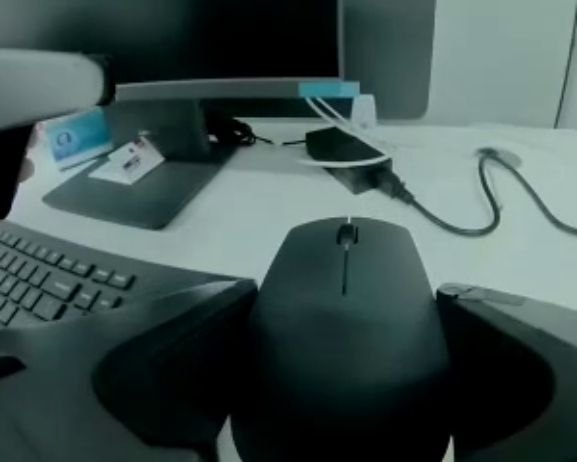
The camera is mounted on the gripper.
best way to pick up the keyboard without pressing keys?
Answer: Grip it by the edges.
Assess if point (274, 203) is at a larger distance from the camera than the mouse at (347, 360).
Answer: Yes.
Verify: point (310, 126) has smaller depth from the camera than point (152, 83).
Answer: No.
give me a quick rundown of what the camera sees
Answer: A white desk with a monitor on a dark stand, part of a black keyboard on the left, and a dark computer mouse held between the gripper's fingers in front. Behind it are a black power adapter and some black and white cables. A couple of small cards sit by the monitor stand.
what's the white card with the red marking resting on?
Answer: It's resting on the base of the monitor stand.
